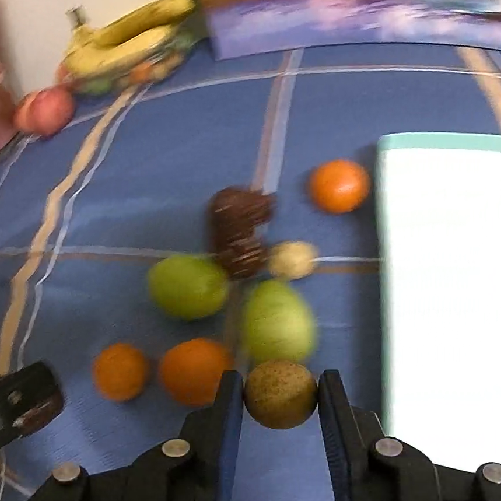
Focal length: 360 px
Input: Making a collage where they overlap and the real depth order is kept, which of the small round brown-yellow fruit located at (279, 386) or the small yellow fruit located at (293, 258) goes behind?
Output: the small yellow fruit
Input: By the rule that equal-sized things look smaller with distance, which of two equal-sized objects at these positions would seem largest, the small yellow fruit located at (293, 258) or the small round brown-yellow fruit located at (279, 386)?
Output: the small round brown-yellow fruit
